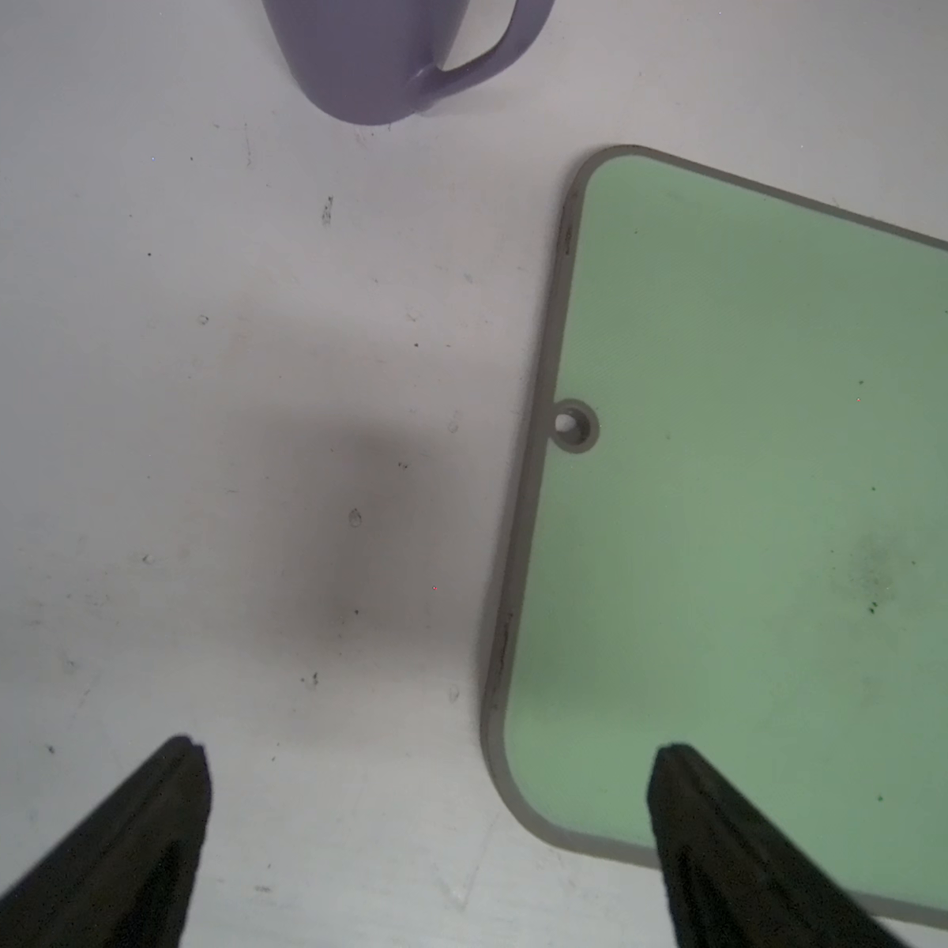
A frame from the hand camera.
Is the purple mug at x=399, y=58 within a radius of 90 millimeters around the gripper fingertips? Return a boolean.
False
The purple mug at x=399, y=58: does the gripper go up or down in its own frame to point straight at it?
Up
